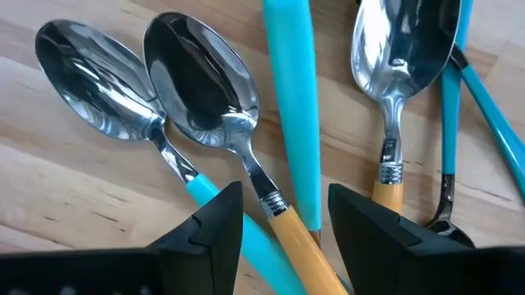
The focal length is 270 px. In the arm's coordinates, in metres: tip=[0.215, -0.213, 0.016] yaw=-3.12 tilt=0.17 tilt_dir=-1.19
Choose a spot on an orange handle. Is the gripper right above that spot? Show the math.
Orange handle: pixel (320, 279)
Where the gripper would land: (292, 186)
Offset right in the picture ≈ 0.012 m
Offset up in the picture ≈ -0.038 m
Picture right, in the arm's axes = (cos(yaw), sin(yaw)) = (cos(-3.12), sin(-3.12)) = (-1.000, -0.022)
Picture up, in the arm's axes = (-sin(yaw), cos(yaw)) = (0.022, -1.000)
Move = offset right × picture right + offset up × picture up = 0.012 × (-1.000, -0.022) + (-0.038) × (0.022, -1.000) = (-0.013, 0.038) m
Target = tip + move = (0.215, -0.213) + (-0.013, 0.038) = (0.202, -0.175) m
Length of the move = √((-0.013)² + 0.038²) = 0.040 m
Lined up (within 0.02 m)? 0.040 ≥ 0.02, so no
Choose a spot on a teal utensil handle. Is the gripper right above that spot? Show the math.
Teal utensil handle: pixel (290, 84)
Where the gripper would land: (292, 186)
Offset right in the picture ≈ -0.002 m
Offset up in the picture ≈ 0.043 m
Picture right, in the arm's axes = (cos(yaw), sin(yaw)) = (cos(-3.12), sin(-3.12)) = (-1.000, -0.022)
Picture up, in the arm's axes = (-sin(yaw), cos(yaw)) = (0.022, -1.000)
Move = offset right × picture right + offset up × picture up = -0.002 × (-1.000, -0.022) + 0.043 × (0.022, -1.000) = (0.003, -0.043) m
Target = tip + move = (0.215, -0.213) + (0.003, -0.043) = (0.218, -0.256) m
Length of the move = √(0.003² + (-0.043)²) = 0.043 m
Lined up (within 0.02 m)? 0.043 ≥ 0.02, so no
